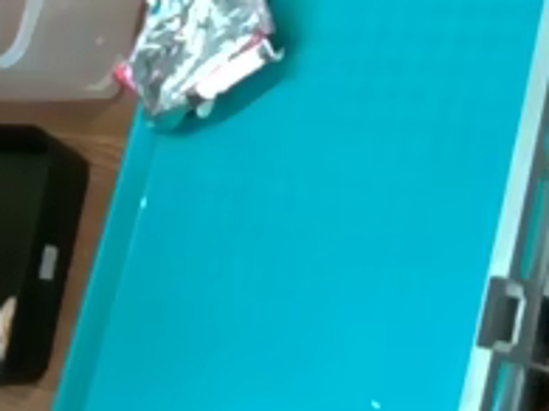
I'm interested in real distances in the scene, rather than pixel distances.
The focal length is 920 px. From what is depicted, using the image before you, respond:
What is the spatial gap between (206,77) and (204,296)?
0.136 m

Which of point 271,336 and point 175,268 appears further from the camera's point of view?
point 175,268

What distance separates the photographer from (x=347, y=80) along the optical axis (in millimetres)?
557

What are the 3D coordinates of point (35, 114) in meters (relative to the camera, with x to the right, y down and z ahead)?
(-0.183, -0.069, 0.725)

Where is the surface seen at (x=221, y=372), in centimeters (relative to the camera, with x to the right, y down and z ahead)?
(-3.2, 10.3, 55.6)

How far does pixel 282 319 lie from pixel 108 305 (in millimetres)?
145

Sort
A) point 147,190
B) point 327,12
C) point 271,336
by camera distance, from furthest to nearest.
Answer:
point 147,190 → point 327,12 → point 271,336

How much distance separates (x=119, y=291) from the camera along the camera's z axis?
24.57 inches

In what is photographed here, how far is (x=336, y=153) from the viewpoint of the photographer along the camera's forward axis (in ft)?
1.794

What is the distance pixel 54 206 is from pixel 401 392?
0.963ft

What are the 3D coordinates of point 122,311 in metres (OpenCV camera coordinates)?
(-0.101, 0.072, 0.618)

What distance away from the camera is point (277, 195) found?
1.852 feet

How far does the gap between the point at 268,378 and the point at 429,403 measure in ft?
0.346

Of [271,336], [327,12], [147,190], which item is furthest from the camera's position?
[147,190]

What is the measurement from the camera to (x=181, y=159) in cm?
62.1

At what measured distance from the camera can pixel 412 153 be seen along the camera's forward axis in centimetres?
51.6

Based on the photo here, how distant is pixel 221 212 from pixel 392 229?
0.418 feet

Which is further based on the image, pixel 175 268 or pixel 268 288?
pixel 175 268

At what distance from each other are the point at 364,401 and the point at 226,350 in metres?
0.103

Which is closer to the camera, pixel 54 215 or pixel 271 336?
pixel 271 336

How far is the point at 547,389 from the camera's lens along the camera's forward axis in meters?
0.413

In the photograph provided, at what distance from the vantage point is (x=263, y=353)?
54.1 cm

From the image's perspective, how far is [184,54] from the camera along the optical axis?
1.904 ft
